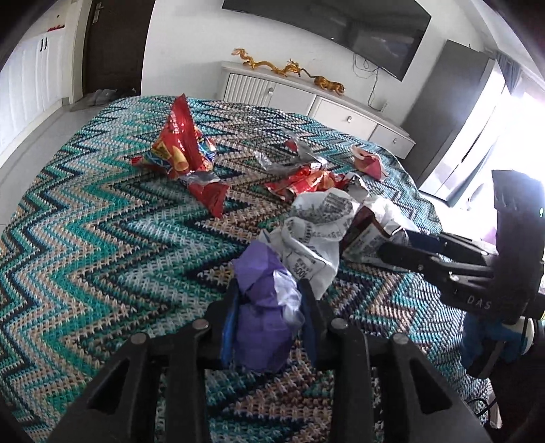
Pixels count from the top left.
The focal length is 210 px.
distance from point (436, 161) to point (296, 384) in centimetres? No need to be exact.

~211 cm

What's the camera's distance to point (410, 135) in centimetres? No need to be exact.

~162 cm

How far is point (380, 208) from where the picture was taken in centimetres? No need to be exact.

~16 cm

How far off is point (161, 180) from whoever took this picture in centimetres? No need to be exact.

~16 cm

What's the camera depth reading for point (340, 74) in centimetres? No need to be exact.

~126 cm

